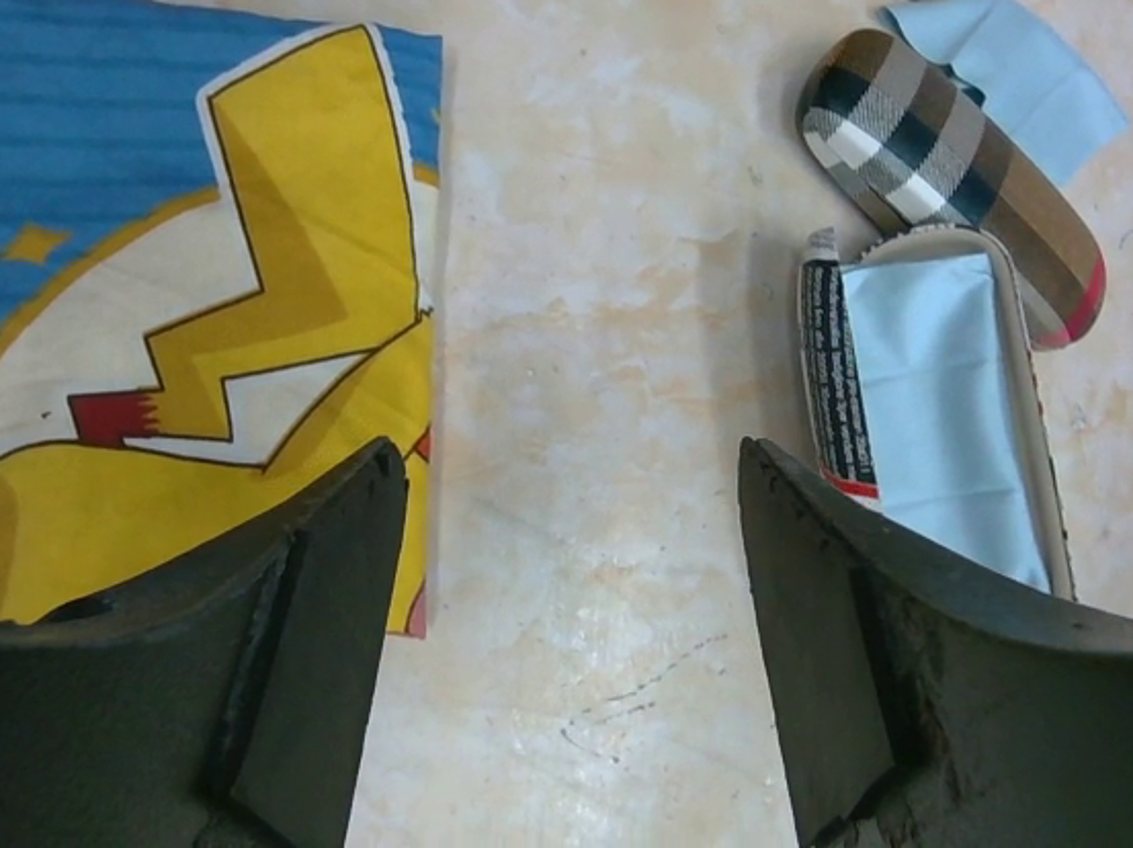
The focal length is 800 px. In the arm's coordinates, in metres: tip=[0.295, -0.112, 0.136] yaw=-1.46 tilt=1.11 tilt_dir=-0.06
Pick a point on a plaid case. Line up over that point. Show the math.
Plaid case: at (906, 142)
Going straight down, the gripper lands at: (456, 490)
Gap right in the picture ≈ 0.157 m
Gap up in the picture ≈ 0.129 m
Picture right, in the arm's axes = (cos(yaw), sin(yaw)) = (cos(-1.46), sin(-1.46)) = (0.111, -0.994)
Picture up, in the arm's axes = (-sin(yaw), cos(yaw)) = (0.994, 0.111)
Move = gap right * picture right + gap up * picture up = 0.157 * (0.111, -0.994) + 0.129 * (0.994, 0.111) = (0.146, -0.142) m
New position = tip + move = (0.295, -0.112) + (0.146, -0.142) = (0.441, -0.254) m
Distance to move = sqrt(0.146^2 + (-0.142)^2) = 0.204 m
Lined up before the move (within 0.02 m)? 0.204 >= 0.02, so no
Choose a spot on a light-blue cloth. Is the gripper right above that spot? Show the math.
Light-blue cloth: at (1045, 99)
Going straight down, the gripper lands at: (456, 490)
Gap right in the picture ≈ 0.267 m
Gap up in the picture ≈ 0.184 m
Picture right, in the arm's axes = (cos(yaw), sin(yaw)) = (cos(-1.46), sin(-1.46)) = (0.111, -0.994)
Picture up, in the arm's axes = (-sin(yaw), cos(yaw)) = (0.994, 0.111)
Move = gap right * picture right + gap up * picture up = 0.267 * (0.111, -0.994) + 0.184 * (0.994, 0.111) = (0.213, -0.245) m
New position = tip + move = (0.295, -0.112) + (0.213, -0.245) = (0.508, -0.357) m
Distance to move = sqrt(0.213^2 + (-0.245)^2) = 0.325 m
Lined up (within 0.02 m)? 0.325 >= 0.02, so no
